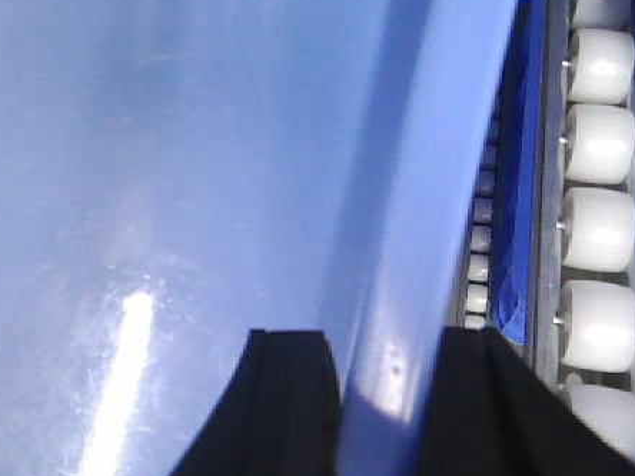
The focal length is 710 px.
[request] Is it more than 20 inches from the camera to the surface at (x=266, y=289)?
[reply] no
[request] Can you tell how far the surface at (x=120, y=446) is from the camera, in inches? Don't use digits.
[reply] nine inches
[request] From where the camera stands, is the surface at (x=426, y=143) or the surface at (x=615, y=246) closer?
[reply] the surface at (x=426, y=143)
